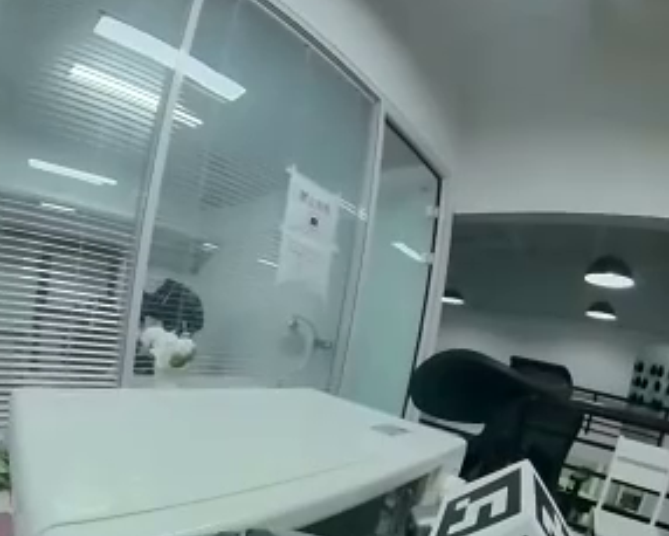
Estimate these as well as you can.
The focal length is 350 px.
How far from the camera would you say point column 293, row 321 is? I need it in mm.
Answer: That's 1401 mm.
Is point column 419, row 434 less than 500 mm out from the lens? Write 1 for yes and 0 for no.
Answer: 1
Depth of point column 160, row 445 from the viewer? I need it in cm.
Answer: About 19.6 cm from the camera.
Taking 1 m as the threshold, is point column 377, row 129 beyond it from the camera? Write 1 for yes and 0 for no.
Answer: 1
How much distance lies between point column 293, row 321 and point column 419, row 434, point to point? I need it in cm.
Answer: Close to 106.4 cm.
